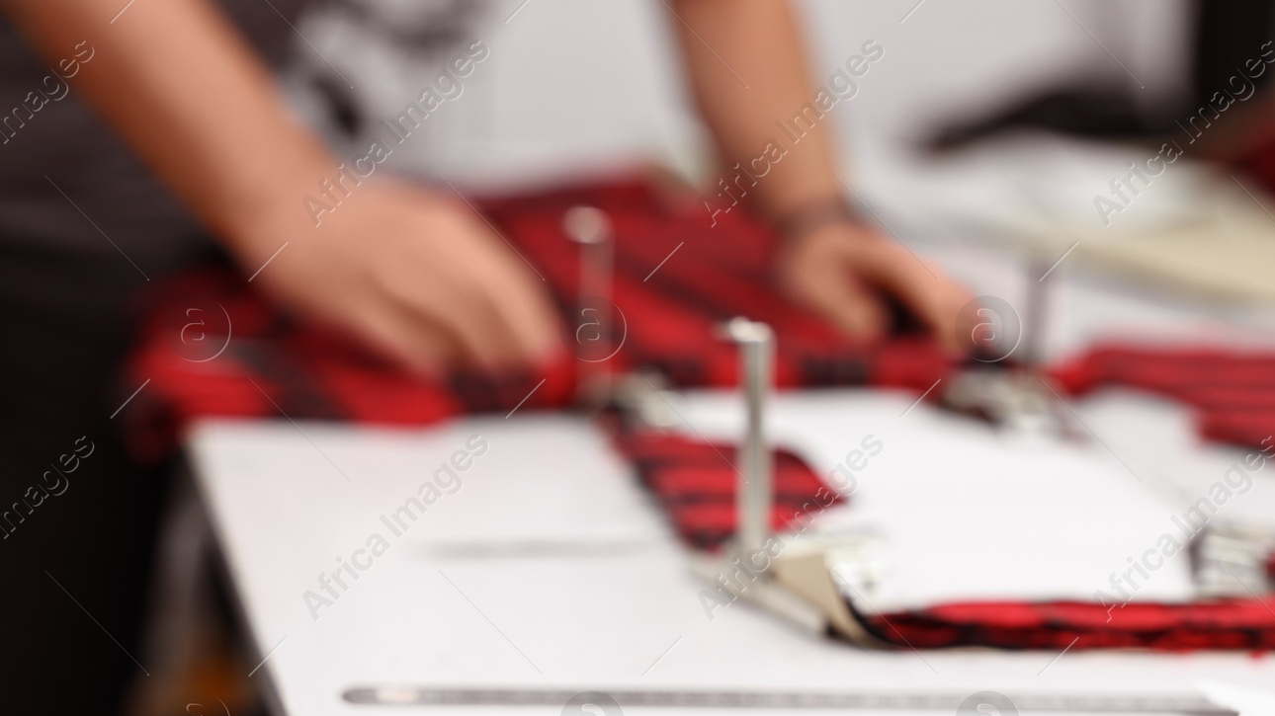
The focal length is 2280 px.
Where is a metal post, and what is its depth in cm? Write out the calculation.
Pixel: (753, 435)
Endpoints: (753, 324), (753, 552)
Span in the image = 552 - 324 = 228 px
True span ~ 8.8 cm
Depth = focal length * true span / span in the image = 2280 * 8.8 / 228 = 88.0 cm
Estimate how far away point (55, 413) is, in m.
1.311
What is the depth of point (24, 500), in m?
1.307
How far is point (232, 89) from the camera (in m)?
1.121
